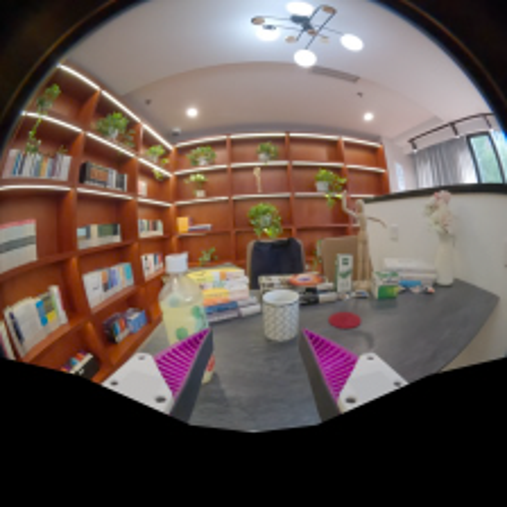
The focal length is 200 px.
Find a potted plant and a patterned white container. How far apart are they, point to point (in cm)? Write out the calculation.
Potted plant: pixel (265, 218), depth ≈ 245.4 cm
Patterned white container: pixel (281, 308), depth ≈ 38.3 cm
Gap across the image ≈ 54.6 cm
Depth gap = 245.4 - 38.3 = 207.1 cm
Total distance = √(gap across the image² + depth gap²) = √(54.6² + 207.1²) = 214.2 cm
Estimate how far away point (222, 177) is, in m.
2.611
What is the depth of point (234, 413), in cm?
19.9
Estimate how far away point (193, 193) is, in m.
2.647
